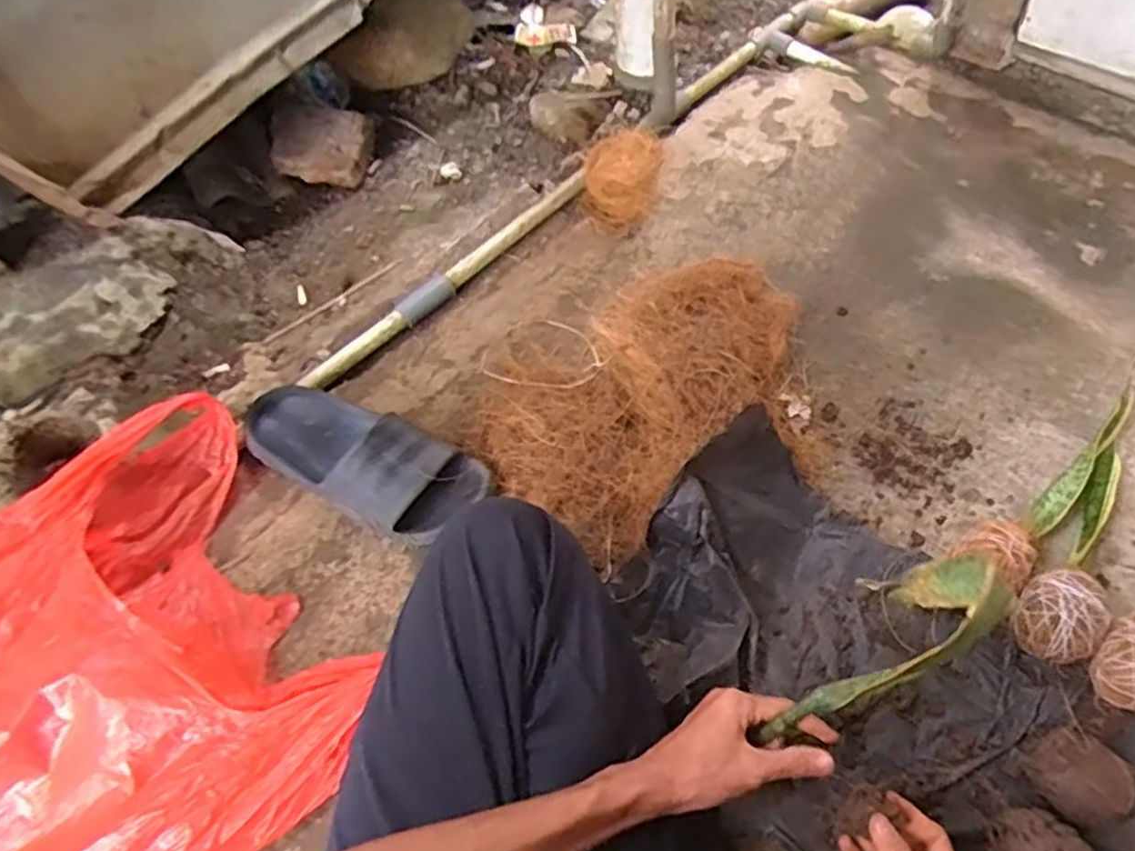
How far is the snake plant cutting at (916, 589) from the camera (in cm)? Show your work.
Edge pixels: (750, 732), (1014, 600)
Actual span ≈ 22.2 cm
Apparent span = √((1014 − 750)² + (732 − 600)²) = 295 px
Focal length ≈ 720 px
Distance from the camera = focal length × actual span ÷ apparent span = 720 × 22.2 ÷ 295 = 54.2 cm
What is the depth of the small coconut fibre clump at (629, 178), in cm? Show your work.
Edge pixels: (622, 128), (622, 230)
Actual span ≈ 12.8 cm
Apparent span = 230 − 128 = 102 px
Distance from the camera = focal length × actual span ÷ apparent span = 720 × 12.8 ÷ 102 = 90.4 cm
